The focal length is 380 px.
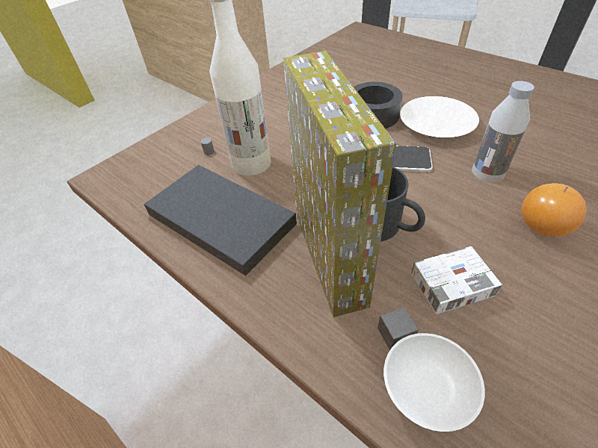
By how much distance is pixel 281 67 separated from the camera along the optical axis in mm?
997

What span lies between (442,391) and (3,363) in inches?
30.45

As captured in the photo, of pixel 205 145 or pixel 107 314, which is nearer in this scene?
pixel 205 145

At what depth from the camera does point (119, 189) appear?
698mm

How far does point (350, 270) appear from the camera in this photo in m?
0.429

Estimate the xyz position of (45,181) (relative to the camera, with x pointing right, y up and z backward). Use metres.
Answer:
(-1.304, 0.218, -1.957)

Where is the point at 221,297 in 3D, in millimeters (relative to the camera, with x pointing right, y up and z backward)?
(-108, -102, -529)

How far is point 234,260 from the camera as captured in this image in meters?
0.540

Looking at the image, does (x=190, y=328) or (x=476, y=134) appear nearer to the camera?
(x=476, y=134)

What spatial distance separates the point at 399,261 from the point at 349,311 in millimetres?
115

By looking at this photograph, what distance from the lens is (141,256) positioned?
5.197 ft

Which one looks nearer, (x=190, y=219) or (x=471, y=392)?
(x=471, y=392)

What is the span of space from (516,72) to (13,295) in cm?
185.2

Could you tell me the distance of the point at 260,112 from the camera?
2.072 ft

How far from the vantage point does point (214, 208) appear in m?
0.611

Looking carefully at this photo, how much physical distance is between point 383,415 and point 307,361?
0.340ft

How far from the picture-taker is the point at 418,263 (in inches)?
20.30
